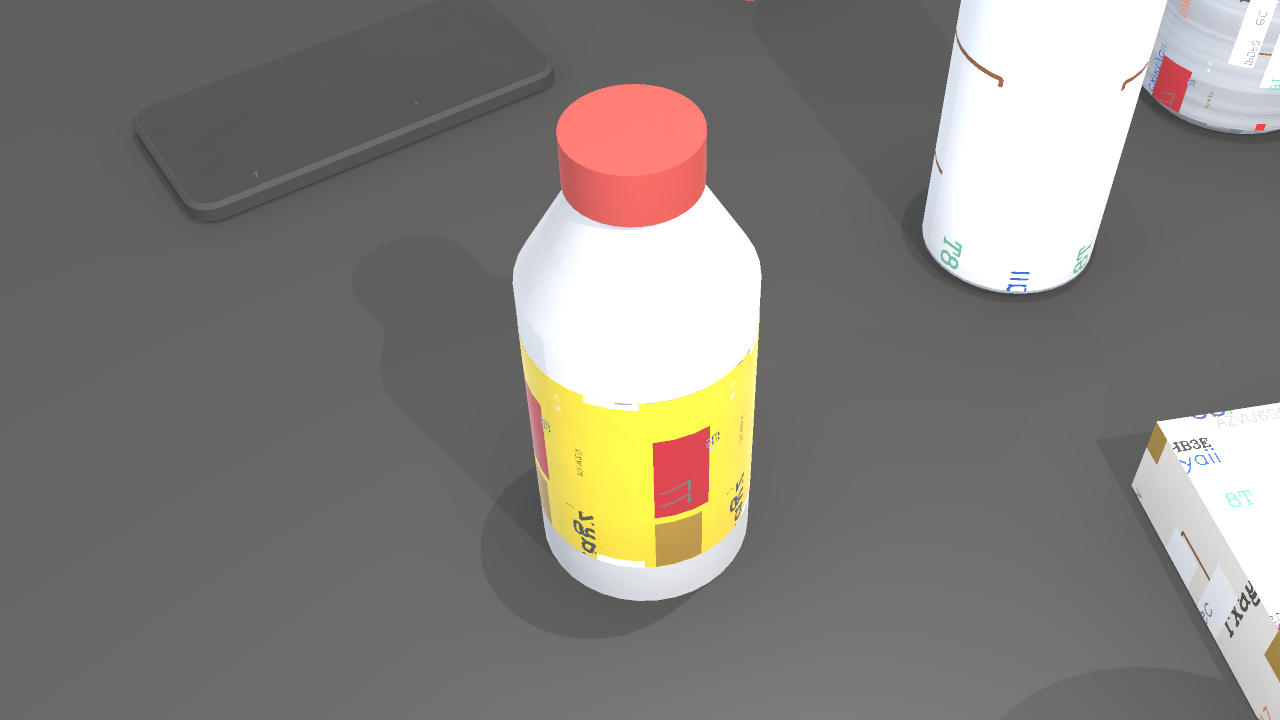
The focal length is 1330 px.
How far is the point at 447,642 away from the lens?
332 millimetres

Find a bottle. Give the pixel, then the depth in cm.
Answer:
(639, 350), 27.3 cm

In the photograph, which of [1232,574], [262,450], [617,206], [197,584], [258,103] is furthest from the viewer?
[258,103]

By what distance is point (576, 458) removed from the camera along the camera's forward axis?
0.996ft

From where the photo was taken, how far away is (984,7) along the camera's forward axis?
1.151 feet

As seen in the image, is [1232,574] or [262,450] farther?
[262,450]

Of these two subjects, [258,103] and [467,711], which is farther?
[258,103]

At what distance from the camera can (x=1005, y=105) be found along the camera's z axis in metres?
0.36

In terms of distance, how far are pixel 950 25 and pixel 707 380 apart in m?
0.29

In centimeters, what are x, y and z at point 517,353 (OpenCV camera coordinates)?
(-3.7, -0.2, 40.0)

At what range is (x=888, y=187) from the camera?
17.67 inches

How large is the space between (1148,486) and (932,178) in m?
0.12

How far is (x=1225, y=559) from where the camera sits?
1.037 ft

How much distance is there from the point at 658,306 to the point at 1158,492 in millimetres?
157

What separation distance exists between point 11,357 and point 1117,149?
0.33 meters

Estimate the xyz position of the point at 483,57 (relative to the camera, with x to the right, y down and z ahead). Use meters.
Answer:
(-0.058, -0.112, 0.493)

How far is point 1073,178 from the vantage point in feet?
1.23

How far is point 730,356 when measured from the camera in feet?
0.94
